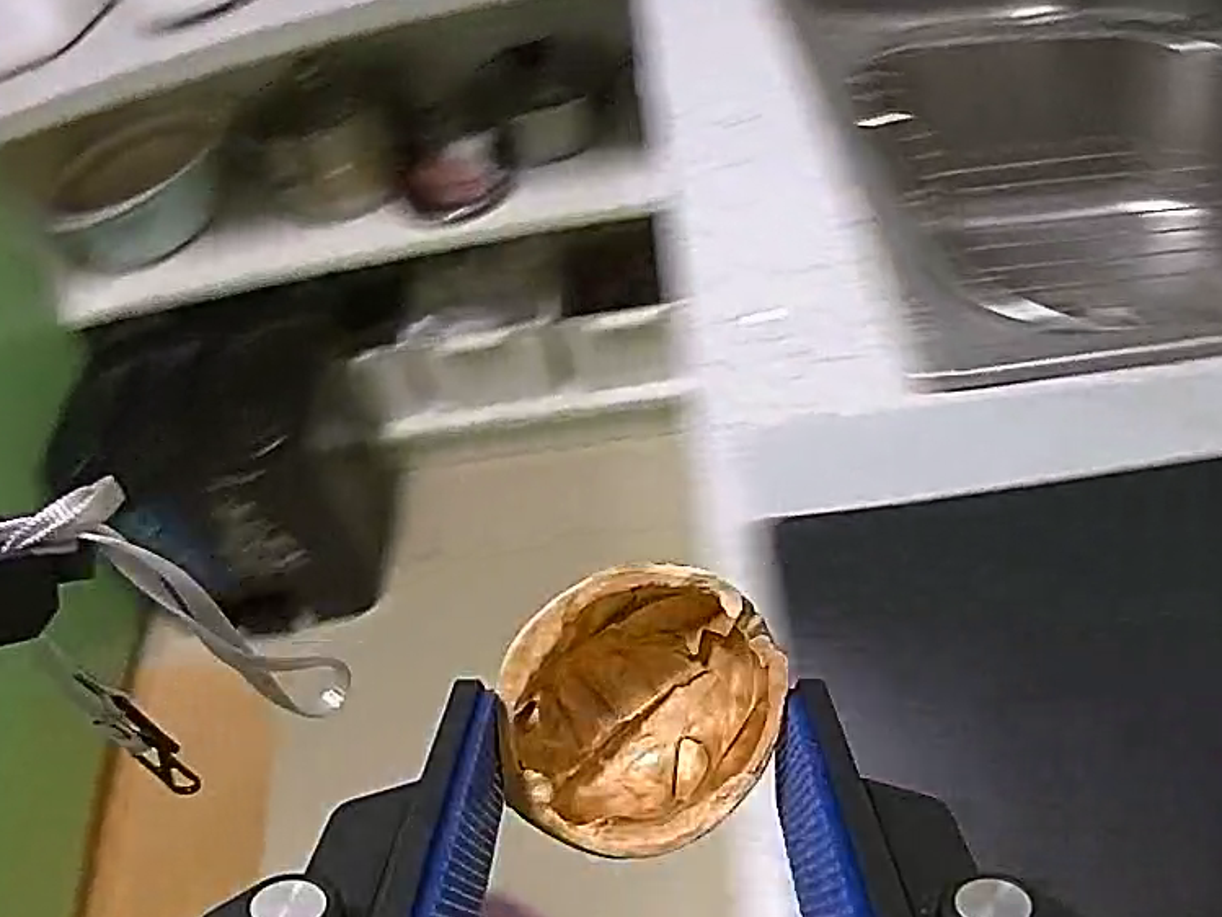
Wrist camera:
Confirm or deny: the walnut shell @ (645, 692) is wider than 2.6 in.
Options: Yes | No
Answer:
No
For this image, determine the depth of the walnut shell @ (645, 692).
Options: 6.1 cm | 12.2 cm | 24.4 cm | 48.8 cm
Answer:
12.2 cm
